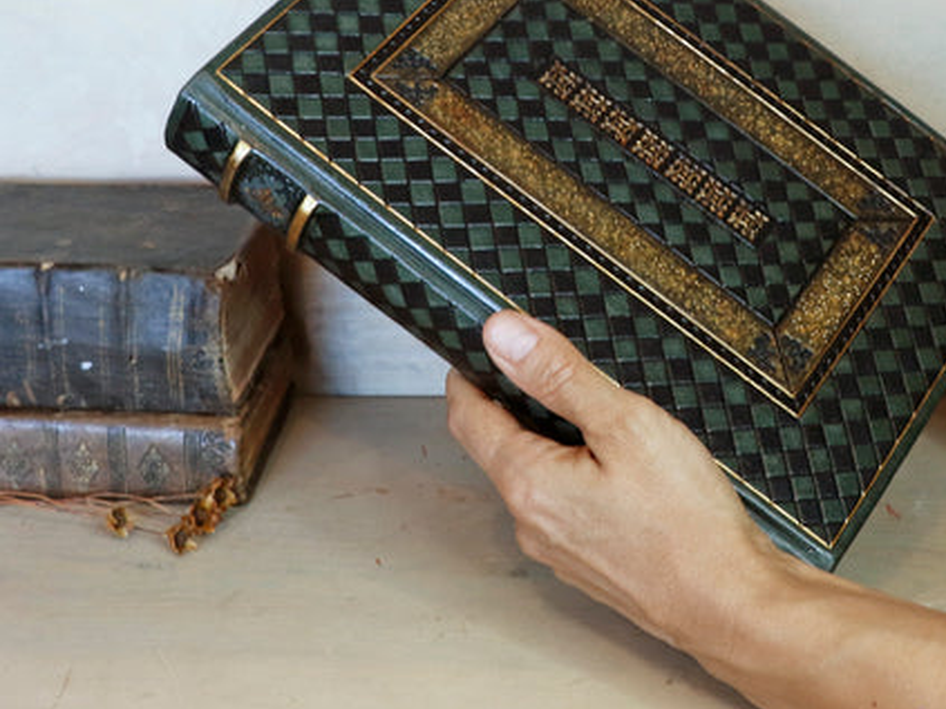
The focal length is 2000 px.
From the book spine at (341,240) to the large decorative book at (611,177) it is 9.4cm.
